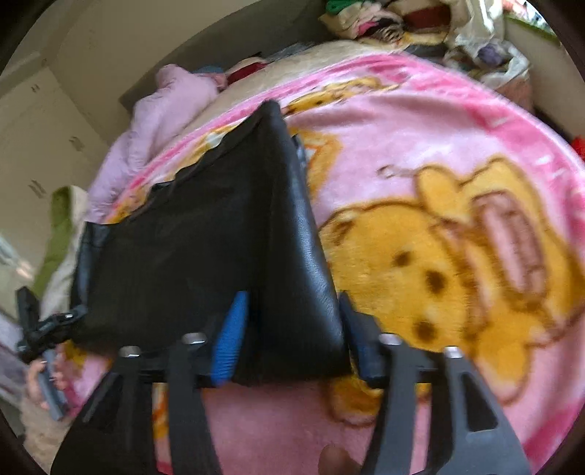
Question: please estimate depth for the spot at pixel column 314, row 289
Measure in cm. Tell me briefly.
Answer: About 9.7 cm.

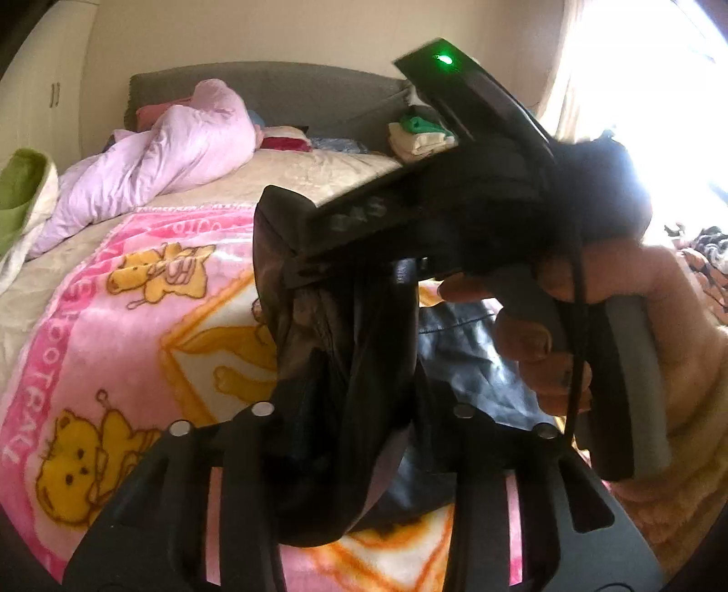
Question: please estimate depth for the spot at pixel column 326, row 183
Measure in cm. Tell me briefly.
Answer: About 100.7 cm.

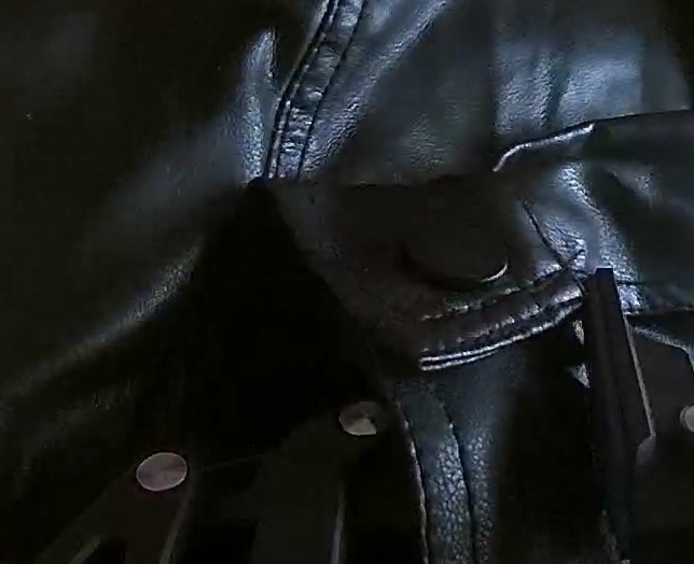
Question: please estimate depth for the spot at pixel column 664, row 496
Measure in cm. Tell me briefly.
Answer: About 7.0 cm.

